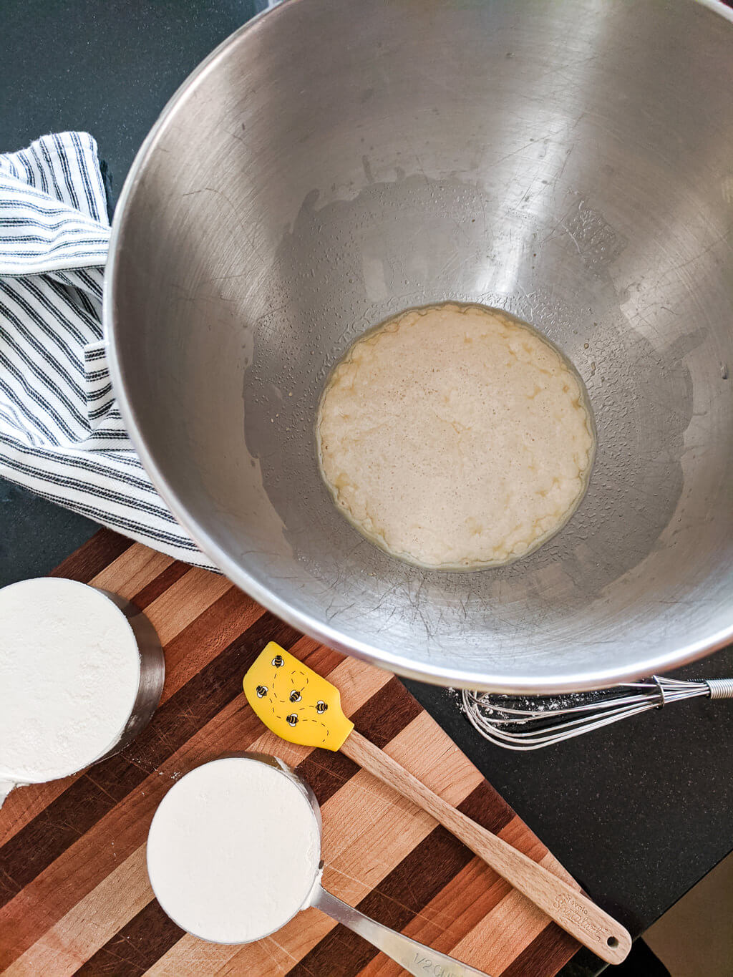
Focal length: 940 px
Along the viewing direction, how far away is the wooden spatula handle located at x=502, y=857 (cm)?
39.4 cm
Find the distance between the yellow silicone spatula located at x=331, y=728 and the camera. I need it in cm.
39.8 cm
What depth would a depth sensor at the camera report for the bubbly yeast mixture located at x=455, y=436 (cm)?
42.1 cm
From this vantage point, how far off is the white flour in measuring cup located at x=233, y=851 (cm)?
38.6 cm
